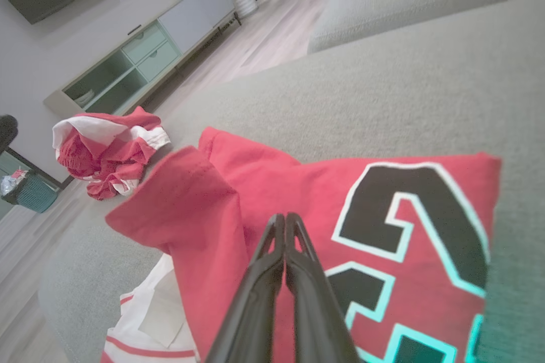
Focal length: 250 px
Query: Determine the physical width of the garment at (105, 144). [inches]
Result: Maybe 5.9 inches.
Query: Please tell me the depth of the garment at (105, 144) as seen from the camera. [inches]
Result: 13.7 inches or so.
